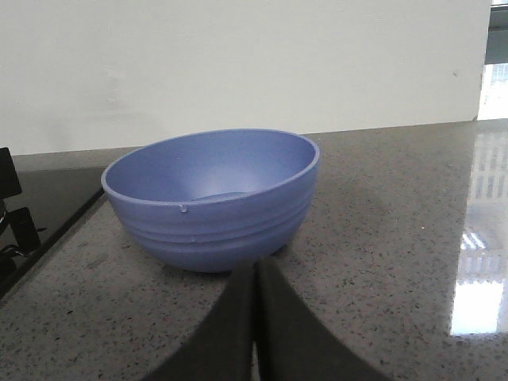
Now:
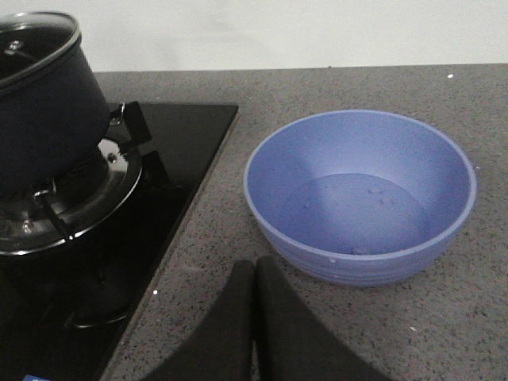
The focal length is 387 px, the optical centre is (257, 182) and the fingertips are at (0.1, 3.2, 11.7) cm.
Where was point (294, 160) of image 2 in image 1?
[167, 178]
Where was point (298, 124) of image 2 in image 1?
[167, 142]
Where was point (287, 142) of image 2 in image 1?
[157, 160]
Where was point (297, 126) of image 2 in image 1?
[166, 144]
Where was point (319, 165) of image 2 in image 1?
[195, 187]
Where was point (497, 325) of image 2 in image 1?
[364, 289]
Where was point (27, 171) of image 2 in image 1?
out of view
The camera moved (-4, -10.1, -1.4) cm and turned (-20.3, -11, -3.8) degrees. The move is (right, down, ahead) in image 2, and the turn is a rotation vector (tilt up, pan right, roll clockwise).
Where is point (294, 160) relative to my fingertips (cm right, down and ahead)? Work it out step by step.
In image 1: (167, 178)
Lens distortion: small
Corrected for the turn = (167, 178) rotated by (20.3, 11, 3.8) degrees = (245, 32)
Parallax in y = 32 − 160 = -128 px
Pixels from centre = 32 − 182 = -150 px
Depth = (focal length × move down − pixels from centre × move ahead) ÷ parallax = (387 × (-10.1) − (-150) × (-1.4)) ÷ (-128) = (-3908.7 − 210) ÷ (-128) = -4118.7 ÷ (-128) = 32.2 cm
Right of the camera = (x − centre x) × depth ÷ focal length = (294 − 257) × 32.2 ÷ 387 = 3.1 cm
Down from the camera = (y − centre y) × depth ÷ focal length = (160 − 182) × 32.2 ÷ 387 = -1.8 cm
Offset = (right, down, depth) − fingertips = (3.1, -1.8, 32.2) − (0.1, 3.2, 11.7) = (3.0, -5.0, 20.5) cm
Between the fingers? no
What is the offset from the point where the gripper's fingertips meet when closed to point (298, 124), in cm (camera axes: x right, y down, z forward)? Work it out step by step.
In image 1: (167, 142)
Lens distortion: small
Corrected for the turn = (167, 142) rotated by (20.3, 11, 3.8) degrees = (246, -10)
Parallax in y = -10 − 124 = -134 px
Pixels from centre = -10 − 182 = -192 px
Depth = (focal length × move down − pixels from centre × move ahead) ÷ parallax = (387 × (-10.1) − (-192) × (-1.4)) ÷ (-134) = (-3908.7 − 268.8) ÷ (-134) = -4177.5 ÷ (-134) = 31.2 cm
Right of the camera = (x − centre x) × depth ÷ focal length = (298 − 257) × 31.2 ÷ 387 = 3.3 cm
Down from the camera = (y − centre y) × depth ÷ focal length = (124 − 182) × 31.2 ÷ 387 = -4.7 cm
Offset = (right, down, depth) − fingertips = (3.3, -4.7, 31.2) − (0.1, 3.2, 11.7) = (3.2, -7.9, 19.5) cm
Between the fingers? no
